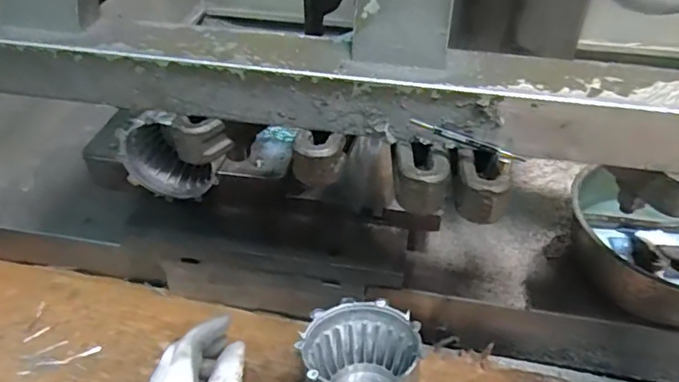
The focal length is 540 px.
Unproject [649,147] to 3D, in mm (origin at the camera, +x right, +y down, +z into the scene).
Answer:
(175, -25, 304)

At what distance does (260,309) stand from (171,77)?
1.018ft

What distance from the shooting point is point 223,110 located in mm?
343

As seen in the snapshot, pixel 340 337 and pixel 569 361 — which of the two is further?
pixel 569 361

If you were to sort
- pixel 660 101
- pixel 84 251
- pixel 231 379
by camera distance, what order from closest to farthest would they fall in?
1. pixel 660 101
2. pixel 231 379
3. pixel 84 251

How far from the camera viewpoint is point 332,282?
52.4cm

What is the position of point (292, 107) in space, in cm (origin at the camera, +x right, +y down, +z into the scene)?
(-2.9, -5.2, 33.5)

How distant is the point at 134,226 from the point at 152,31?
24.9 centimetres

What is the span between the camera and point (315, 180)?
336 mm

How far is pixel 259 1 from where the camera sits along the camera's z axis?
126.7 cm

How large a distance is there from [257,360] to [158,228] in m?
0.170

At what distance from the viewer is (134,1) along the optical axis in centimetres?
96.6

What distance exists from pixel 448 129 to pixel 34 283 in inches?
21.02

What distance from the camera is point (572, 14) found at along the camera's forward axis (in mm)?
774

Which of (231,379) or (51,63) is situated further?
(231,379)

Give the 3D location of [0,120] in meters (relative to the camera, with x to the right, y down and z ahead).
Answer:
(-0.467, -0.097, 0.742)

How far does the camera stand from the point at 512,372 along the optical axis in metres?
0.522

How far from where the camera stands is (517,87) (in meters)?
0.304

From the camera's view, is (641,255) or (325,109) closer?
(325,109)

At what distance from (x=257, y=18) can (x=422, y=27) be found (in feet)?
3.021

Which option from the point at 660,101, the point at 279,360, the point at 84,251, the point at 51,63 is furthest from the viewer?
the point at 84,251

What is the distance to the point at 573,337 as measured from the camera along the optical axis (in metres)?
0.547

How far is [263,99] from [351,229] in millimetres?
238
